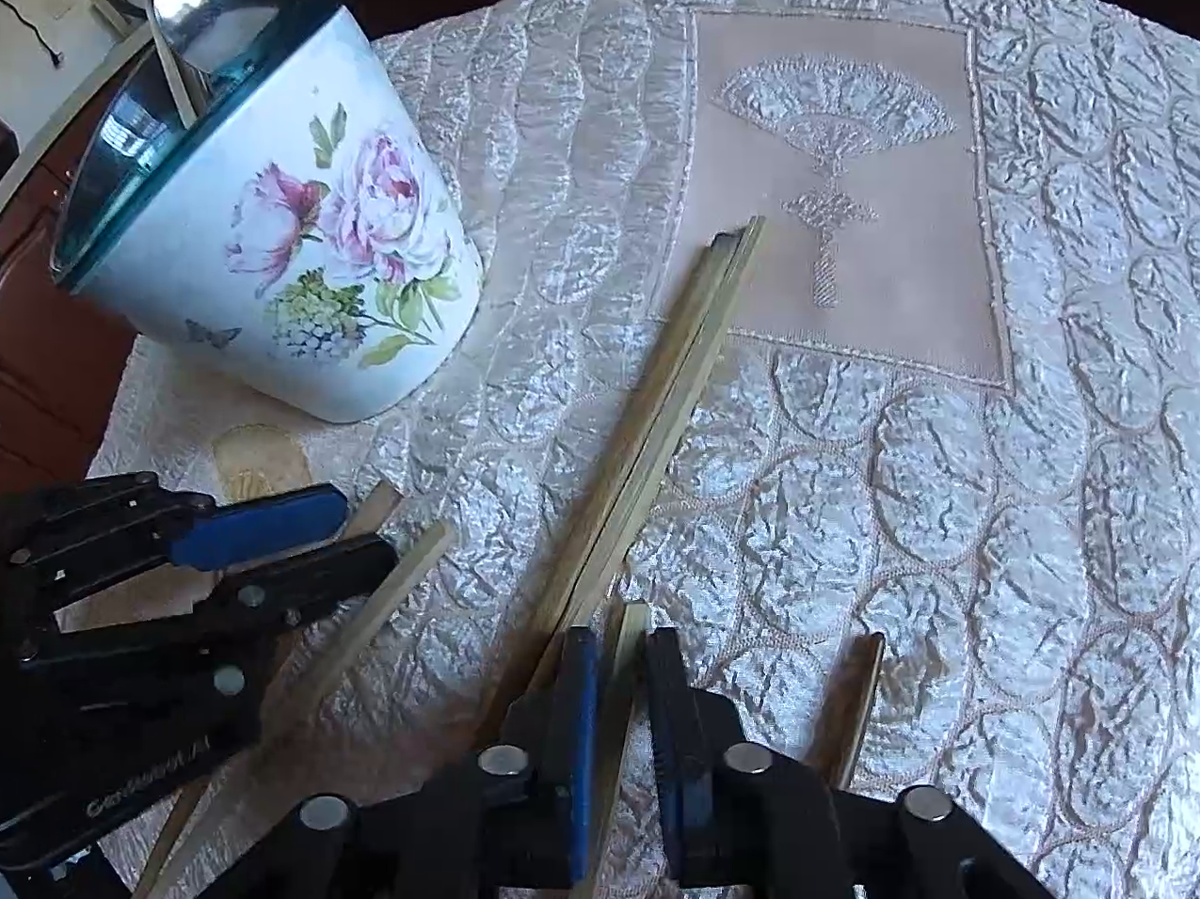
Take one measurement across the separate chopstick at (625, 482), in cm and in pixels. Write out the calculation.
Actual span ≈ 1.5 cm
Opposite edges: (602, 471), (655, 496)
Span in pixels = √((655 - 602)² + (496 - 471)²) = 59 px
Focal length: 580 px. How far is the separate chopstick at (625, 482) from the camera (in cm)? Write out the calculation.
Distance = focal length · actual span / span in pixels = 580 · 1.5 / 59 = 14.7 cm
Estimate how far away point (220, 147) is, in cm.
8.7
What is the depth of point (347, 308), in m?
0.144
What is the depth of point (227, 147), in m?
0.088
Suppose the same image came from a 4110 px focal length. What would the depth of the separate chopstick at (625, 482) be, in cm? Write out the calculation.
Distance = focal length · actual span / span in pixels = 4110 · 1.5 / 59 = 104.5 cm
